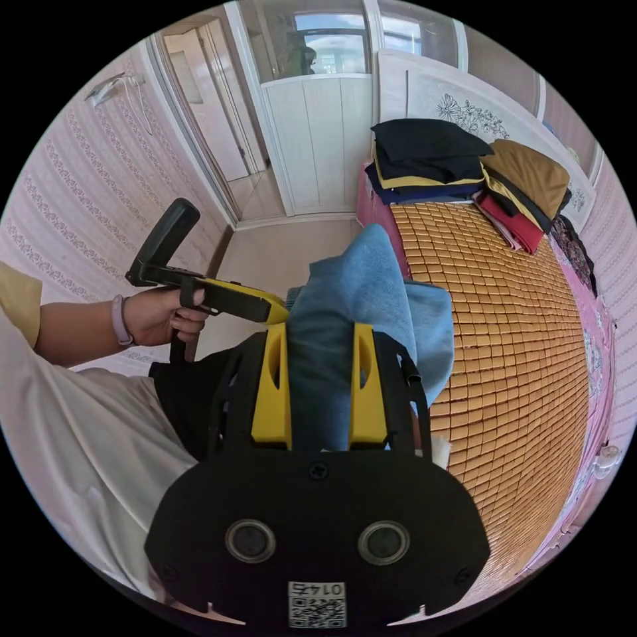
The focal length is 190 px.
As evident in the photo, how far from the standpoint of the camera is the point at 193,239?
0.818 metres

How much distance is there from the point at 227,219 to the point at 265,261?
47.3 cm

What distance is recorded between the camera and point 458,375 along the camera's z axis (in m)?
0.274

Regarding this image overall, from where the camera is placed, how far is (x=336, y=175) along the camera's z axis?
0.846 meters

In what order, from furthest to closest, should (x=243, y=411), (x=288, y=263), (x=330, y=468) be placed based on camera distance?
1. (x=288, y=263)
2. (x=243, y=411)
3. (x=330, y=468)

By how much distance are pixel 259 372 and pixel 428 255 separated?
1.457 feet

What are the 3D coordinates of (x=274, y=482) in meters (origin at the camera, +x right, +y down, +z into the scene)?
(-0.013, 0.044, 0.040)

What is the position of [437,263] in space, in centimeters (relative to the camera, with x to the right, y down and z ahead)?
(26.7, -13.9, 36.3)

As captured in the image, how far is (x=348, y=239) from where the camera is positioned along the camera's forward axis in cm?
103.8

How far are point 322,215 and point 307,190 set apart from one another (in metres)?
0.203

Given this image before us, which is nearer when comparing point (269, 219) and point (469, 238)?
point (469, 238)

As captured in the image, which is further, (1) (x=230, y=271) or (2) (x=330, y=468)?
(1) (x=230, y=271)

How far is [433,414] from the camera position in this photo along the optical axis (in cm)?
25.8

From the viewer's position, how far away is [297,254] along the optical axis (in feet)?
3.416

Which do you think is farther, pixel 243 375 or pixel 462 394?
pixel 462 394

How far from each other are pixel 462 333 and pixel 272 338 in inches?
14.28

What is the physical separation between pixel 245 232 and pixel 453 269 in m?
1.315

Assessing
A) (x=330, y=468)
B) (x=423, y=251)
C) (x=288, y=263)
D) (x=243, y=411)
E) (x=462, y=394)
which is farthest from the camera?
(x=288, y=263)

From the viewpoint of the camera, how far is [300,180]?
0.896 metres

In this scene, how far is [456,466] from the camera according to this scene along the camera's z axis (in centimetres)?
21.1

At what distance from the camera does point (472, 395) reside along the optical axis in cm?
25.6

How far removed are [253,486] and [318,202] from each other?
1300 millimetres

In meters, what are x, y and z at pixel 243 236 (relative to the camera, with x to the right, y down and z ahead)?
(-0.551, -0.632, 1.184)
